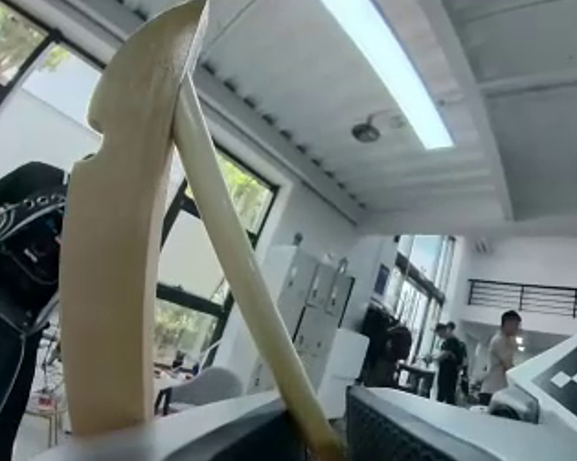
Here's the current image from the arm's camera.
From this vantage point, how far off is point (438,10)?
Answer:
100.7 cm or so.
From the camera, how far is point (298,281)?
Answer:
I'd estimate 251.7 cm.
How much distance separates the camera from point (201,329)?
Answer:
About 278.7 cm.
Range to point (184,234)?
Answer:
About 266.1 cm from the camera.
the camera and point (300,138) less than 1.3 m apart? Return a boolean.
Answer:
false
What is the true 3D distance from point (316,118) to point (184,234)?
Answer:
That's roughly 164.7 cm.
